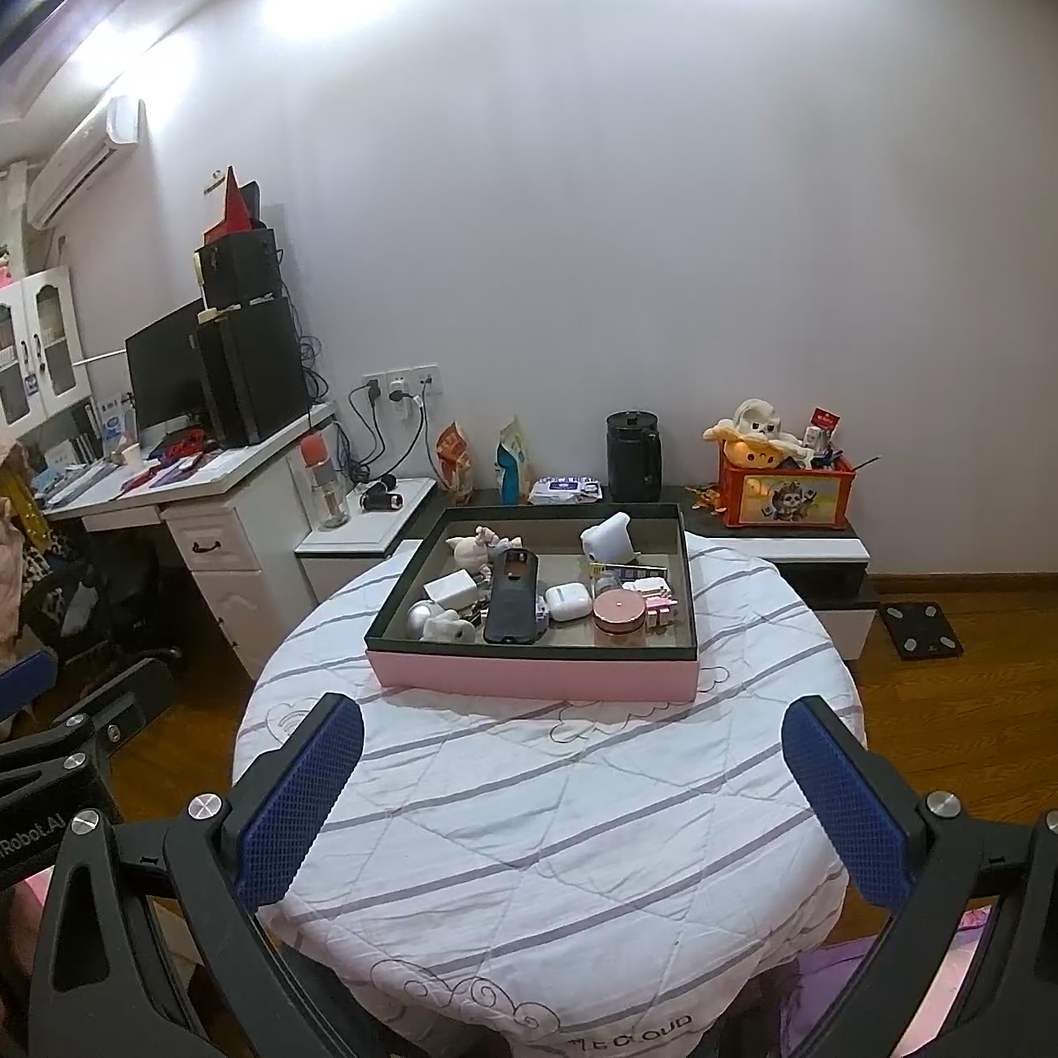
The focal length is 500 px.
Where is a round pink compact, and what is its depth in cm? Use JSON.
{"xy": [620, 611], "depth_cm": 41.1}
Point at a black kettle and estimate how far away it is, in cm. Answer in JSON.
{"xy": [632, 456], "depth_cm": 121.5}
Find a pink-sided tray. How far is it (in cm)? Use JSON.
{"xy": [531, 676], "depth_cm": 39.6}
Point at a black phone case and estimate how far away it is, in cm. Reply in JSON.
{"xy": [512, 603], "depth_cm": 45.1}
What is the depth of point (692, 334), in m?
1.167
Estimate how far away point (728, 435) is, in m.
1.082
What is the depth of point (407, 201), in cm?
103.3
